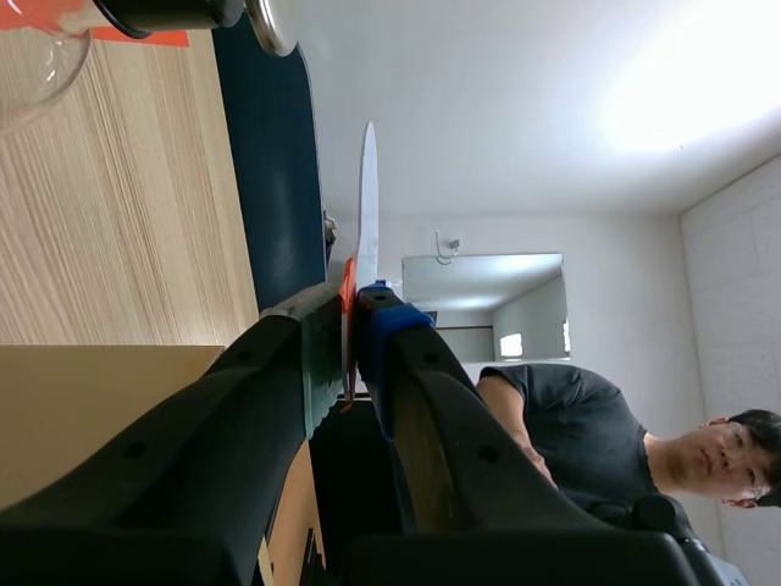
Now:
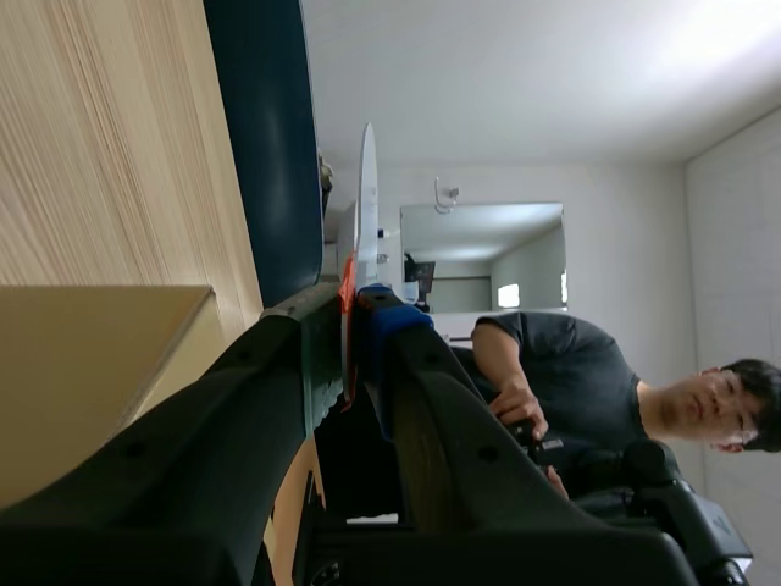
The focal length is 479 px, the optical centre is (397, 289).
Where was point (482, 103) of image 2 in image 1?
[481, 159]
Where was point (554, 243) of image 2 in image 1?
[555, 292]
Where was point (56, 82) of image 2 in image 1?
[86, 156]
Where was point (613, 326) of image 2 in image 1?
[618, 377]
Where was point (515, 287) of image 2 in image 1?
[517, 336]
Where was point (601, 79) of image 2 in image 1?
[594, 137]
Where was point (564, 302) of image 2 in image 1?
[567, 351]
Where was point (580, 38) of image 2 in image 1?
[572, 99]
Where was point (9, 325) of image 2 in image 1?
[34, 384]
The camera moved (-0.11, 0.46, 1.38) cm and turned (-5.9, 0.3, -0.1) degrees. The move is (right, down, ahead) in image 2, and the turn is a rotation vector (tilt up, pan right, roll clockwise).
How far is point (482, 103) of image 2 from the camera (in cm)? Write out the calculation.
Match in image 1: (481, 159)
Lens distortion: small
Corrected for the turn = (481, 159) rotated by (5.9, -0.3, 0.1) degrees = (482, 105)
Disparity in y = 105 − 103 = 2 px, too small to triangulate
Depth by eye ≈ 200.2 cm
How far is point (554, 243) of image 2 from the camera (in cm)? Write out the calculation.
Match in image 1: (555, 292)
Lens distortion: small
Corrected for the turn = (555, 292) rotated by (5.9, -0.3, 0.1) degrees = (553, 243)
Disparity in x = 553 − 554 = -1 px, too small to triangulate
Depth by eye ≈ 277.1 cm
